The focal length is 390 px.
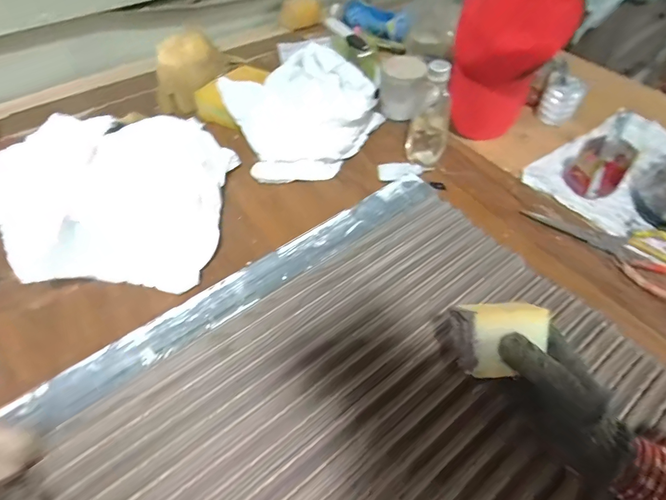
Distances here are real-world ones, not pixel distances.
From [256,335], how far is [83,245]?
26.9cm

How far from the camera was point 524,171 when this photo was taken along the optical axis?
25.36 inches

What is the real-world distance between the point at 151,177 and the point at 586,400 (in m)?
0.559

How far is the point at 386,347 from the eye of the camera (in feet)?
1.381

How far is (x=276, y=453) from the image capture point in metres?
0.355

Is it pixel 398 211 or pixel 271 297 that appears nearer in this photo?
pixel 271 297

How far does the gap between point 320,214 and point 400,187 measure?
128 millimetres

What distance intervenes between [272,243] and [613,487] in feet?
1.482

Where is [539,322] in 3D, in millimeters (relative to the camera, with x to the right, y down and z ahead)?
(178, 62, 332)

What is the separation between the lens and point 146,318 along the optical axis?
0.486 metres

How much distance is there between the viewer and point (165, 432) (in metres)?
0.367

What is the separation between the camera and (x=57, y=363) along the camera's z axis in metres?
0.452

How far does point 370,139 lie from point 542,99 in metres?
0.337

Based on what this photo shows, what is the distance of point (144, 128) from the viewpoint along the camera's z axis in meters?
0.584

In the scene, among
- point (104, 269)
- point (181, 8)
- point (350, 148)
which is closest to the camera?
point (104, 269)

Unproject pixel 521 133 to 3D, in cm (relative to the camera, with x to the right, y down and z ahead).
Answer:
(35.8, -22.1, 73.3)

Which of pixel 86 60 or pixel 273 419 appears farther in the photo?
pixel 86 60

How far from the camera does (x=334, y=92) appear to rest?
0.676m

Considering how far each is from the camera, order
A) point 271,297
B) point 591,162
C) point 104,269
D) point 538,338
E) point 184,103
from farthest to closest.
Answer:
point 184,103
point 591,162
point 104,269
point 271,297
point 538,338

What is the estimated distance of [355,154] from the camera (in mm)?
674

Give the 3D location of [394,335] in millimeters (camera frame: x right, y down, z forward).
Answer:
(68, 95, 429)

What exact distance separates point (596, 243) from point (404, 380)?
37.4cm
